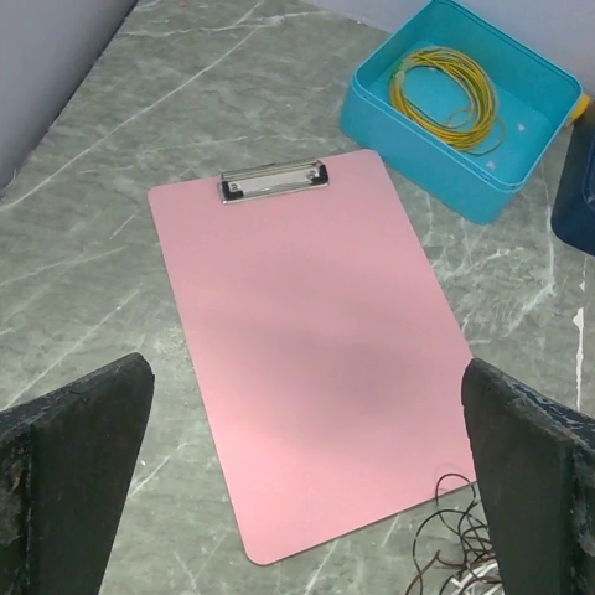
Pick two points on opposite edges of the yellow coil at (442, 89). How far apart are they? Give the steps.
Physical size ≈ 11.8 cm
Endpoints: (402, 62), (494, 125)
Size in the image = √((494 - 402)² + (125 - 62)²) = 112 px
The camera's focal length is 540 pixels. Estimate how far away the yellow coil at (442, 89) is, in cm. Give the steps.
Depth = focal length × physical size / size in the image = 540 × 11.8 / 112 = 56.9 cm
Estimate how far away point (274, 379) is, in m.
0.407
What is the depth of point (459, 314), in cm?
46.2
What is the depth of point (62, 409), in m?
0.099
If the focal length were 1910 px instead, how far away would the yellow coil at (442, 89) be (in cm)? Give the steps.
Depth = focal length × physical size / size in the image = 1910 × 11.8 / 112 = 201.2 cm
